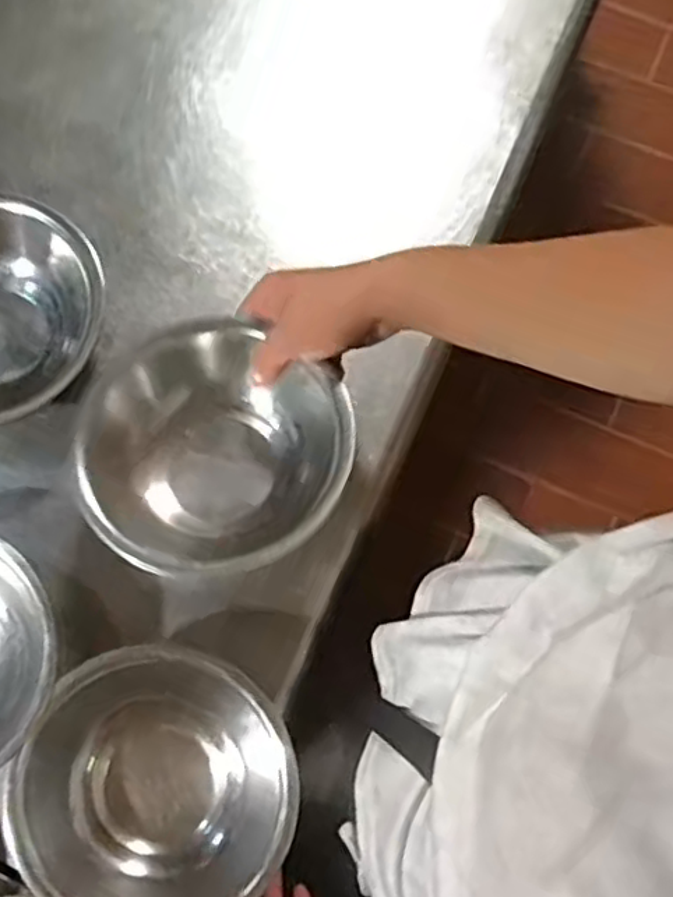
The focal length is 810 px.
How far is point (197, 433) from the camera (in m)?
0.55
